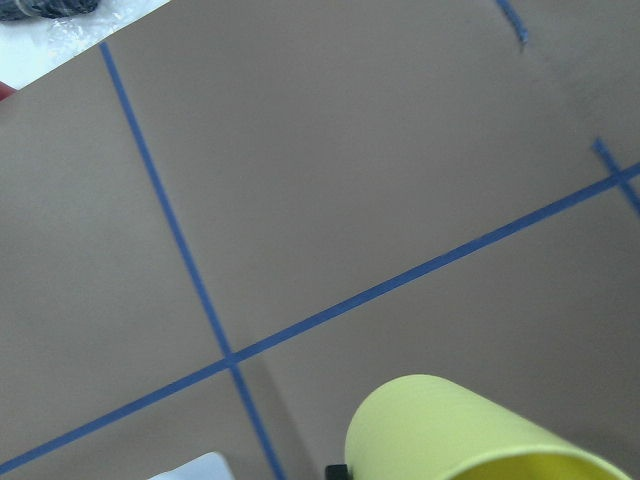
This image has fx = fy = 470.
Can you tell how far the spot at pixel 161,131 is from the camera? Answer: That's 0.514 m.
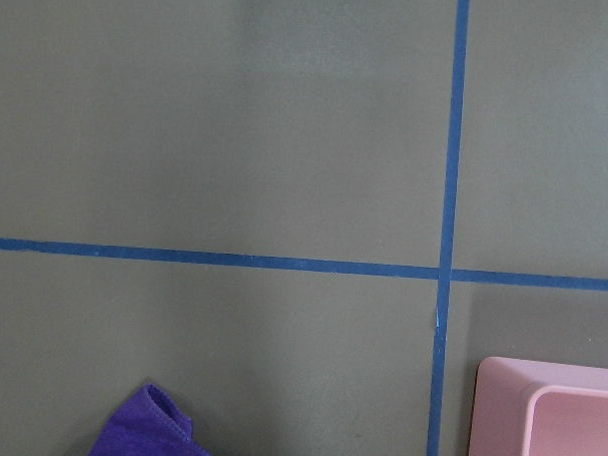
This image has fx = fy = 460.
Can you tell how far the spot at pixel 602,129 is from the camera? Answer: That's 0.390 m.
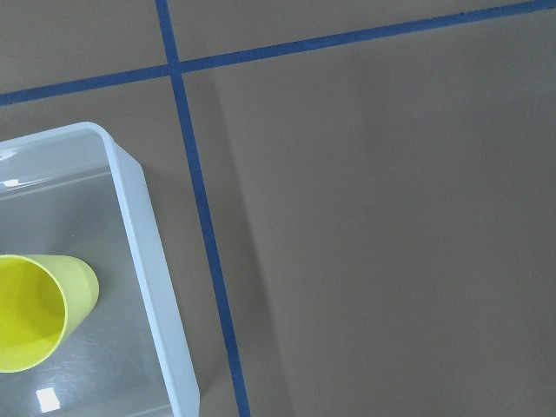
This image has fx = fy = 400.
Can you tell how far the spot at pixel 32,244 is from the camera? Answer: That's 0.344 m.
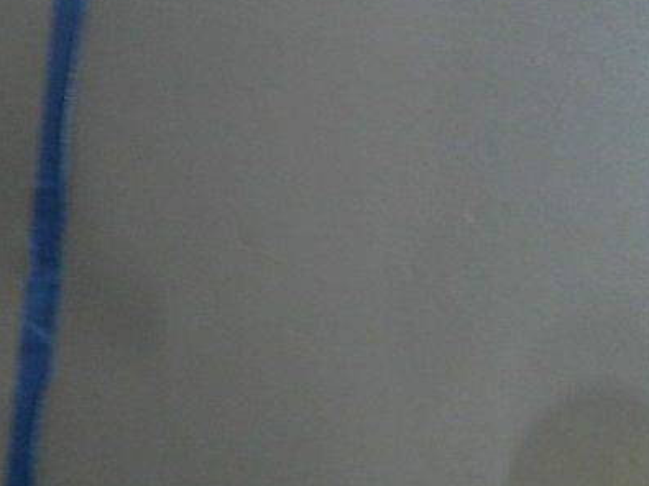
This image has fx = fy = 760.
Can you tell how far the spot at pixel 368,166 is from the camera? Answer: That's 0.261 m.
